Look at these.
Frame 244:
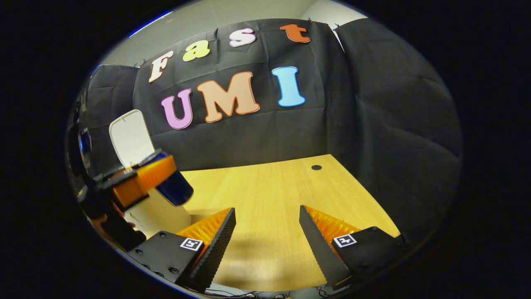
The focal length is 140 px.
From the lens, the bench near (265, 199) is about 49.0 centimetres away.
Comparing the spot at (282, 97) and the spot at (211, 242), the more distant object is the spot at (282, 97).
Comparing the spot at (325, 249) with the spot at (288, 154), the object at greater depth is the spot at (288, 154).
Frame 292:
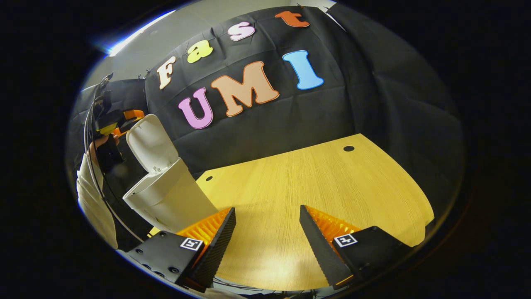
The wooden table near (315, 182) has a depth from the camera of 45.1 centimetres.
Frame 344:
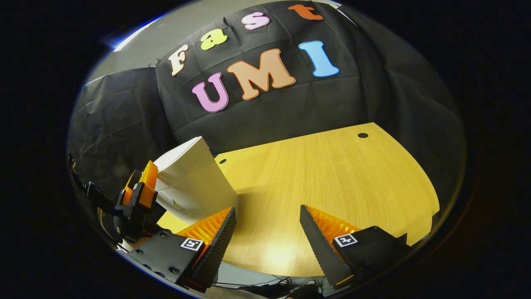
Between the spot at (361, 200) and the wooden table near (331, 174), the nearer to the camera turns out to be the spot at (361, 200).
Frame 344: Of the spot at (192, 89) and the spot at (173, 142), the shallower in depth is the spot at (192, 89).
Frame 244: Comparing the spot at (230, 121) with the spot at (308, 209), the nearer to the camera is the spot at (308, 209).
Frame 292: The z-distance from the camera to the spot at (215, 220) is 11.8 centimetres.
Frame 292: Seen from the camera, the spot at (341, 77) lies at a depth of 51.6 centimetres.
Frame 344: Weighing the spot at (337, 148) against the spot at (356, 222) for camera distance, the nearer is the spot at (356, 222).
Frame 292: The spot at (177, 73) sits 70.0 centimetres from the camera.
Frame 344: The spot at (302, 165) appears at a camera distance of 52.3 centimetres.
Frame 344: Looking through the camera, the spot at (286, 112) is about 74.4 centimetres away.
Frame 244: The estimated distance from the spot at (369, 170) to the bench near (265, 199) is 67.0 centimetres.
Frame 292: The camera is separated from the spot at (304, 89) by 61.3 centimetres.
